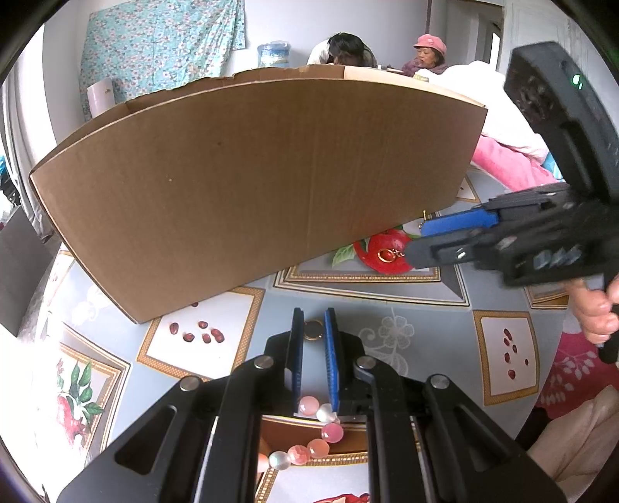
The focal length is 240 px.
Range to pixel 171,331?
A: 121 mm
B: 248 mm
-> A
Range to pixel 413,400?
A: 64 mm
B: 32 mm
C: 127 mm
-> A
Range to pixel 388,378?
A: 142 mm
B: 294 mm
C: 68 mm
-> C
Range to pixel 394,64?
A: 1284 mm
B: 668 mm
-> A
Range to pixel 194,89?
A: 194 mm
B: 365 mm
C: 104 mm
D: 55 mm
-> A
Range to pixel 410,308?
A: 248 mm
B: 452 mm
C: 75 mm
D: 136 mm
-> D
